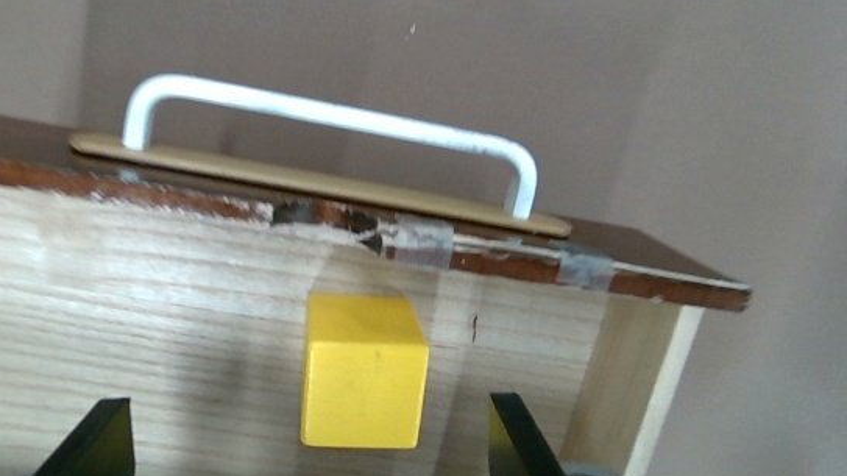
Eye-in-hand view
Moving forward 0.1 meters along where it's aimed, does the hand stay short of the handle? No
if the hand moves 0.12 meters straight ahead, does it still fall short of the yellow block No
How should I move — left/right, up/down — so the gripper aims at the handle? Round it. Reply in plain English. Just 0.06 meters left and 0.09 meters up.
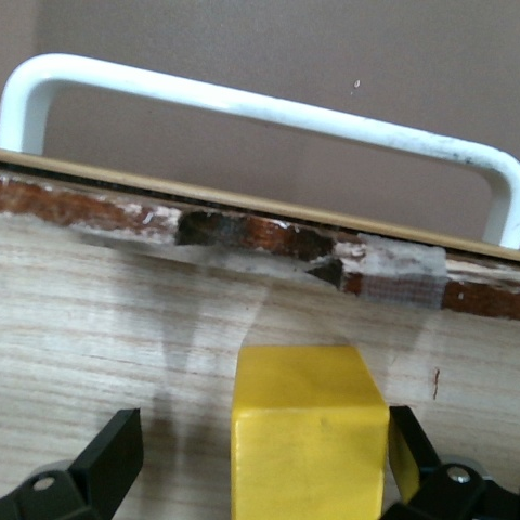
How should I move — left/right, up/down — so the gripper aims at the white handle? Round it. Reply in plain English. Just 0.06 meters left and 0.11 meters up.
